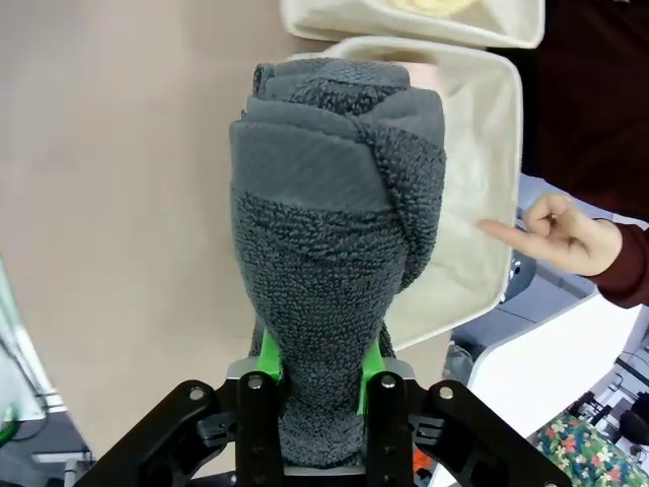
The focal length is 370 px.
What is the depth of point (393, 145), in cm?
8.9
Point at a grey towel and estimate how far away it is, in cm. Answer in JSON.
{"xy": [341, 254], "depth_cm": 9.6}
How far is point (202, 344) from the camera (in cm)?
40.7
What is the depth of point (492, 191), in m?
0.391
